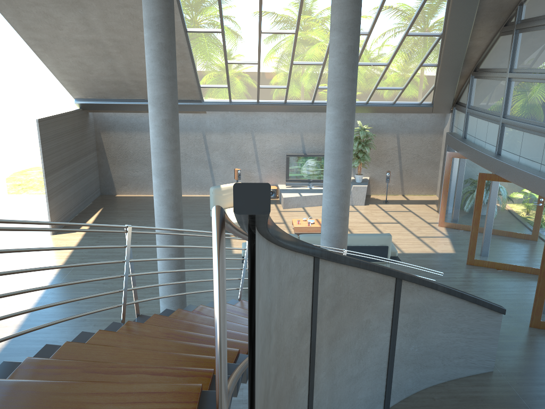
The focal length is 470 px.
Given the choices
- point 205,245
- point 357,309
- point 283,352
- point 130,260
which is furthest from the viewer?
point 205,245

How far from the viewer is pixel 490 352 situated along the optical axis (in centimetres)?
633

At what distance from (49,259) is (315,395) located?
7725 millimetres

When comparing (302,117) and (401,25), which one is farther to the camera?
(302,117)

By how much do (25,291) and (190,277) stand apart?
6.74 meters

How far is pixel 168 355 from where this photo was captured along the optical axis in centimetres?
264

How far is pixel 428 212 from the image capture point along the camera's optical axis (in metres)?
13.5

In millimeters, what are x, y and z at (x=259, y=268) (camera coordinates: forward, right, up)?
(2008, -55, -273)

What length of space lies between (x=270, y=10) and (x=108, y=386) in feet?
27.6

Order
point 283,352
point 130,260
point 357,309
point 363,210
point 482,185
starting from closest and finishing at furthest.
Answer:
point 283,352 → point 130,260 → point 357,309 → point 482,185 → point 363,210

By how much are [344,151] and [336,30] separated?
1508 millimetres

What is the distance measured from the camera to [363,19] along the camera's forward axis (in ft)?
30.8

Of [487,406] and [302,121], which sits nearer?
[487,406]

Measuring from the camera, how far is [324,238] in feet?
21.7

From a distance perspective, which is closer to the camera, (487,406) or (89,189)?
(487,406)

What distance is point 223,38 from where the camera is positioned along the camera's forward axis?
32.6 ft

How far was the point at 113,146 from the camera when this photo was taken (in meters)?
14.5

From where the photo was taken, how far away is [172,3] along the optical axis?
5.74m

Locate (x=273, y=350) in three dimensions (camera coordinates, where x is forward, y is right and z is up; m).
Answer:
(2.78, 0.01, -0.86)

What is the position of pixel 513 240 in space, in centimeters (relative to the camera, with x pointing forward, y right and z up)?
(951, 485, -72)

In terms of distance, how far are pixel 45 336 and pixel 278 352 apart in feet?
18.2

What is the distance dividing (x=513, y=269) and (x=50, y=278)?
919cm

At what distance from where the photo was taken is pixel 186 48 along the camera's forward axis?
10476 mm
